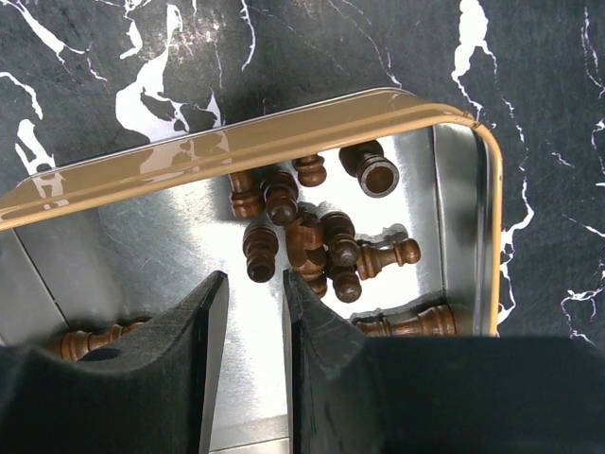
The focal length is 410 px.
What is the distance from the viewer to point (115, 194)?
113mm

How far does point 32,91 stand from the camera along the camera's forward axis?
0.150 metres

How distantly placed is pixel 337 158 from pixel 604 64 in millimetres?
111

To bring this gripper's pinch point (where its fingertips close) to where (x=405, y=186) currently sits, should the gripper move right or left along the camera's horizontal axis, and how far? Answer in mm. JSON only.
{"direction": "right", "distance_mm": 62}

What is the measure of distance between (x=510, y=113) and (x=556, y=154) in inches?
1.20

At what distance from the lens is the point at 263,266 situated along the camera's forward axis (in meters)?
0.161

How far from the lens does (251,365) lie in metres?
0.215

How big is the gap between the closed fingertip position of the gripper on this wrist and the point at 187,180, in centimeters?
4.9

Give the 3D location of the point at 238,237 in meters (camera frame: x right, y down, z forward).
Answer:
(-0.029, 0.005, 0.182)

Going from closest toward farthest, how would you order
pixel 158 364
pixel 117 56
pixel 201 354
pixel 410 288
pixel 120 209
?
1. pixel 158 364
2. pixel 201 354
3. pixel 117 56
4. pixel 120 209
5. pixel 410 288

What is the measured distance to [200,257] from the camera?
0.604 ft

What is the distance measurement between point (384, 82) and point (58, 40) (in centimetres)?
12.4

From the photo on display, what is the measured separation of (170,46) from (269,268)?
0.092 metres

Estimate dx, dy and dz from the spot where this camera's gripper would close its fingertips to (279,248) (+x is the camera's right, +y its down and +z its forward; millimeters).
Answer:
(8, -10, 37)

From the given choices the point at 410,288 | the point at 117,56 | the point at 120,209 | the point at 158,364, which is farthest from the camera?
the point at 410,288

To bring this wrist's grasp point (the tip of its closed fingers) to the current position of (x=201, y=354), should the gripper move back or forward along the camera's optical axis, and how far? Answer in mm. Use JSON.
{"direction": "back", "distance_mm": 51}

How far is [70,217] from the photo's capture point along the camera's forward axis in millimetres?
169

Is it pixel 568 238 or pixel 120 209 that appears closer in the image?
pixel 120 209

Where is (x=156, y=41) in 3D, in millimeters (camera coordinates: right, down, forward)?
(-54, -69, 148)

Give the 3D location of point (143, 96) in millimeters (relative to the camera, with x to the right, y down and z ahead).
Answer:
(-62, -51, 155)

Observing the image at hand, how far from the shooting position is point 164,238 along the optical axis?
17.8cm

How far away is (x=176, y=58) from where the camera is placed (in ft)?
0.495

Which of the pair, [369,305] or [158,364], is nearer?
[158,364]

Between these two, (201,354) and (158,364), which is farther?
(201,354)

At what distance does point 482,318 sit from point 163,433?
5.00 inches

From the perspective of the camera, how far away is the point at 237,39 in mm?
151

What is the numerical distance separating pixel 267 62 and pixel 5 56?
0.320 ft
